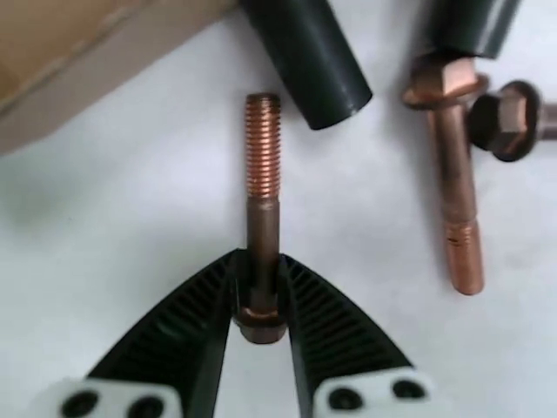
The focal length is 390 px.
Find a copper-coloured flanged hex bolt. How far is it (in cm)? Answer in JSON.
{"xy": [509, 119], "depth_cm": 10.0}
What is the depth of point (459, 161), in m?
0.11
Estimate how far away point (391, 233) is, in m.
0.13
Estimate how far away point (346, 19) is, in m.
0.11
